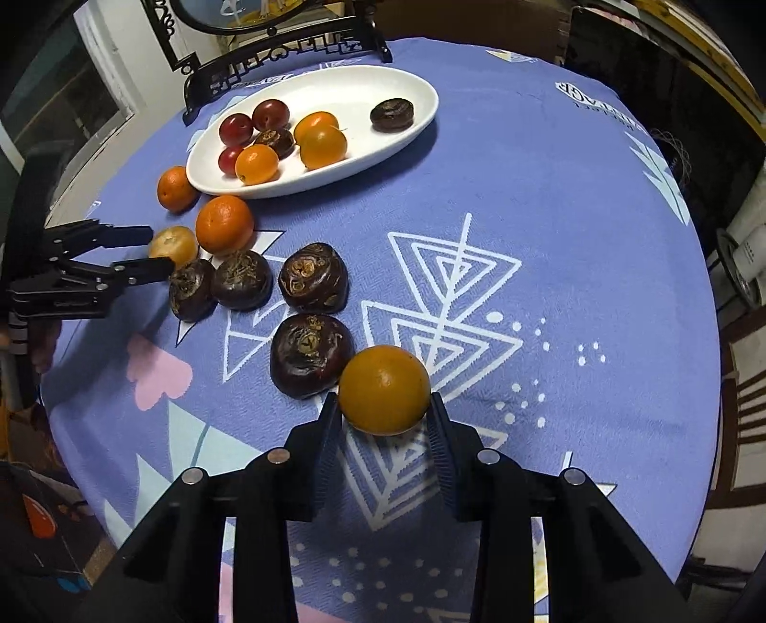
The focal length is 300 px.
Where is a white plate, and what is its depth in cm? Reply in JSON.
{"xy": [344, 91], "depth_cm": 27.2}
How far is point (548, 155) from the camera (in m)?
0.205
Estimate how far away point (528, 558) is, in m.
0.039
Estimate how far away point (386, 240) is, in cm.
18.4
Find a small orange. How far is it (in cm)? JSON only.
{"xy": [256, 165], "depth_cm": 19.1}
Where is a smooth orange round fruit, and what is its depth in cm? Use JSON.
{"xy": [384, 388], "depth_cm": 10.1}
